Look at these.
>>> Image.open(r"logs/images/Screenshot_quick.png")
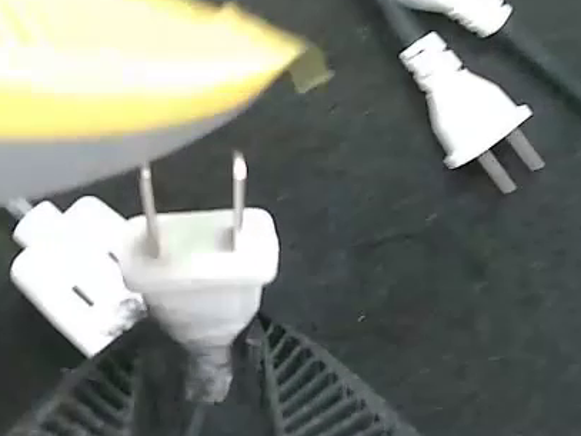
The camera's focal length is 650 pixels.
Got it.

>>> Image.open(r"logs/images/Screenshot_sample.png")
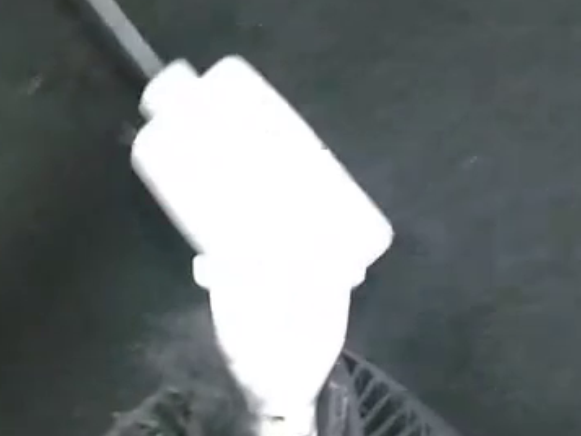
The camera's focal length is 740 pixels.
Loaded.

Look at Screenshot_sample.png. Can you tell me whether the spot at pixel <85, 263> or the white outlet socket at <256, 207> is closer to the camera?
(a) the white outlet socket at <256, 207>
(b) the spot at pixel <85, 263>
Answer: a
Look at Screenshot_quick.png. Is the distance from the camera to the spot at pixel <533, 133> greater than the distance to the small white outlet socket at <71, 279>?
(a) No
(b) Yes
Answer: b
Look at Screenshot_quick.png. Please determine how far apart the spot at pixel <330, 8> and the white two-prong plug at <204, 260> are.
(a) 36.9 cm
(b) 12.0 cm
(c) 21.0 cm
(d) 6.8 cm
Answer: b
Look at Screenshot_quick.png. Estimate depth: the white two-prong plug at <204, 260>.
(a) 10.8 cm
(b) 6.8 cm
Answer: a
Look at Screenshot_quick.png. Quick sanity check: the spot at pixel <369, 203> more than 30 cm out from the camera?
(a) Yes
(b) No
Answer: b
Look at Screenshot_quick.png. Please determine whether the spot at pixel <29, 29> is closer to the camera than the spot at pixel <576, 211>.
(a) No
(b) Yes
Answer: b
